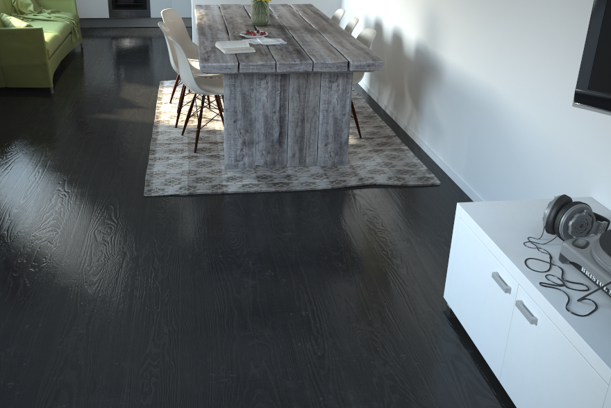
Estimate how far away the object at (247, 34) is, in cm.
439.2
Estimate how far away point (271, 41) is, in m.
4.23
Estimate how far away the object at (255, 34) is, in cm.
440.8
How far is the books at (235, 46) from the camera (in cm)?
401.3
